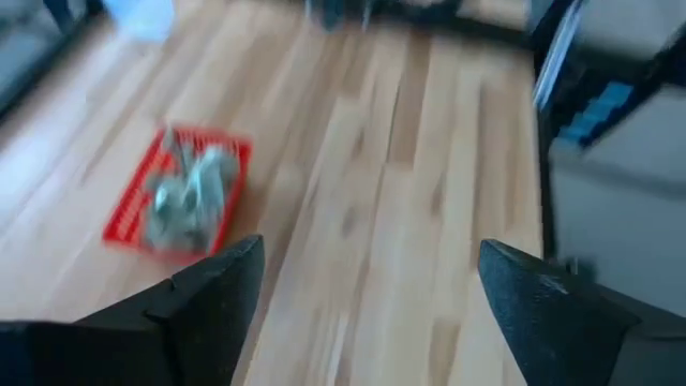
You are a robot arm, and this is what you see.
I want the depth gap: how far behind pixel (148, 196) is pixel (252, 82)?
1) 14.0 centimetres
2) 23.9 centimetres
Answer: 1
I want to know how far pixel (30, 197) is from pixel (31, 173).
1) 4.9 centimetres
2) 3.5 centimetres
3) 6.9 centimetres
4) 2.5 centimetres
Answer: 2
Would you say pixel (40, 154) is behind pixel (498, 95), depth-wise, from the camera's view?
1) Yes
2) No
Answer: 2
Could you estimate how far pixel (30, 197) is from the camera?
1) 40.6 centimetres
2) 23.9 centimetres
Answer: 1
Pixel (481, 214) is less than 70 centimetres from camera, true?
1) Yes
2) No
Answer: 1
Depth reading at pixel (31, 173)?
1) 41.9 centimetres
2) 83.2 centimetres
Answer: 1
